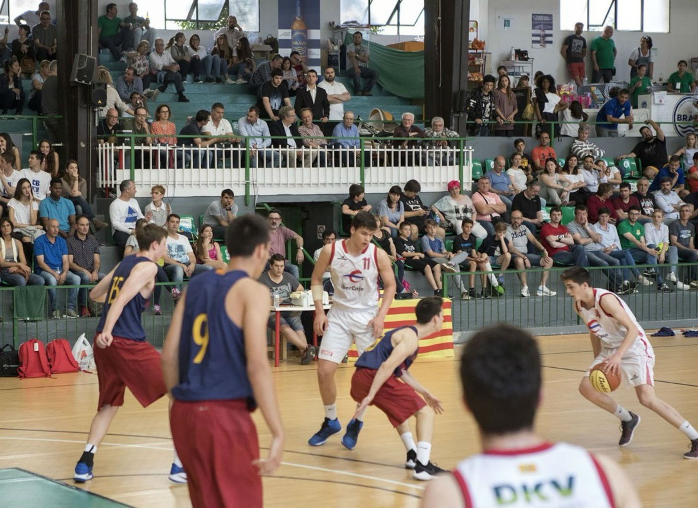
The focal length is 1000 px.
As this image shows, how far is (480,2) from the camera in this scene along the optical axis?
24.5 metres

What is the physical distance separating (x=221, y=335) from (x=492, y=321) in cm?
1123

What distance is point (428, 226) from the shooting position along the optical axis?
15.5m

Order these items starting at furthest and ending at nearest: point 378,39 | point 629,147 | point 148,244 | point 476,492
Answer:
point 378,39 > point 629,147 > point 148,244 > point 476,492

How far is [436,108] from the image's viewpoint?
1914 centimetres

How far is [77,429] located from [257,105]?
10.7 m

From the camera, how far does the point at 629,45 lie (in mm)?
25844

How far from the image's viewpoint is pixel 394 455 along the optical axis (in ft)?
25.4

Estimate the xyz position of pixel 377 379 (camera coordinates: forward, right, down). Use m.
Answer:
(6.97, 0.20, 0.88)

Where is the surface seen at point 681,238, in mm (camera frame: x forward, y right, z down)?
(17406, 5778, -273)

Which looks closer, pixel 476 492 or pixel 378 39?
pixel 476 492

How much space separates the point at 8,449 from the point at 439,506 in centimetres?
660

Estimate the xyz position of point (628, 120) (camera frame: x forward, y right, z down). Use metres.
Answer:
(21.12, 5.89, -2.82)

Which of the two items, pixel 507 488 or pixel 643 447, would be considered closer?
pixel 507 488

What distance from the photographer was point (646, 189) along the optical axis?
1833cm

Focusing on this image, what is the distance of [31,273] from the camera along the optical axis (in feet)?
42.8

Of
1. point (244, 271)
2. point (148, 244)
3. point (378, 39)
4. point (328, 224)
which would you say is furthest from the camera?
point (378, 39)

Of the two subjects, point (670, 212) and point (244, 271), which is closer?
point (244, 271)

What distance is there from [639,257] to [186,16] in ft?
42.1

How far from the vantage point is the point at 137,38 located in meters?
21.0

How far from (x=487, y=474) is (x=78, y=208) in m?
12.7

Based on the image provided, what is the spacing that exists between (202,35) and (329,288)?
11.7 meters

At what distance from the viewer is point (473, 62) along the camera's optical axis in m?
23.6
